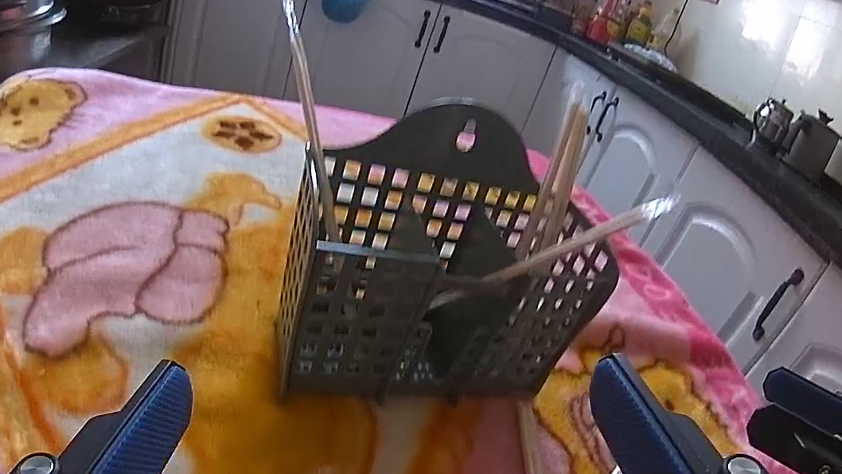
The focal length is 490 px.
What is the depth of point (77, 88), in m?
0.49
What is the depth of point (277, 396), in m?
0.26
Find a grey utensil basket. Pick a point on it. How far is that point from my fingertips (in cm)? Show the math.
Where the fingertips would meet: pixel (382, 362), depth ≈ 13.1 cm
Grey utensil basket: pixel (434, 198), depth ≈ 29.1 cm
Ahead = object depth − fingertip depth = 29.1 − 13.1 = 16.0 cm
Right of the fingertips ≈ 3.1 cm
Down from the fingertips ≈ -5.6 cm
Straight-line distance = √(ahead² + right² + down²) = √(16.0² + 3.1² + (-5.6)²) = 17.2 cm
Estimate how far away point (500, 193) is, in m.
0.30
